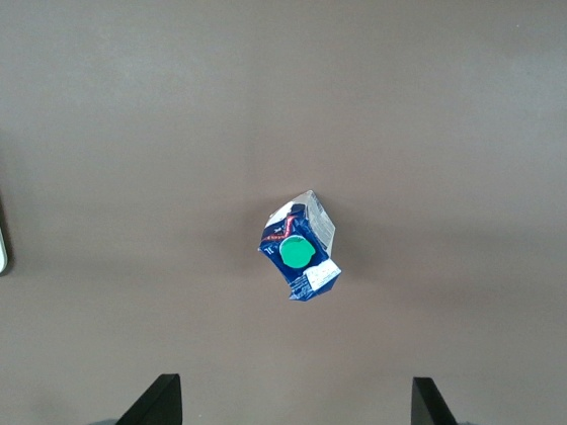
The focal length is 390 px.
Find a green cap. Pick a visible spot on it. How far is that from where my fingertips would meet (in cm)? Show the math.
Where the fingertips would meet: pixel (300, 387), depth ~ 16.4 cm
Green cap: pixel (296, 250), depth ~ 39.2 cm
Forward = object depth - fingertip depth = 39.2 - 16.4 = 22.8 cm
Right of the fingertips ~ -1.9 cm
Down from the fingertips ~ -5.4 cm
Total distance = sqrt(forward**2 + right**2 + down**2) = sqrt(22.8**2 + (-1.9)**2 + (-5.4)**2) = 23.5 cm
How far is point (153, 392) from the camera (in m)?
0.13
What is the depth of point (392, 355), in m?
0.66
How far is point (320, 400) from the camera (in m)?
0.68
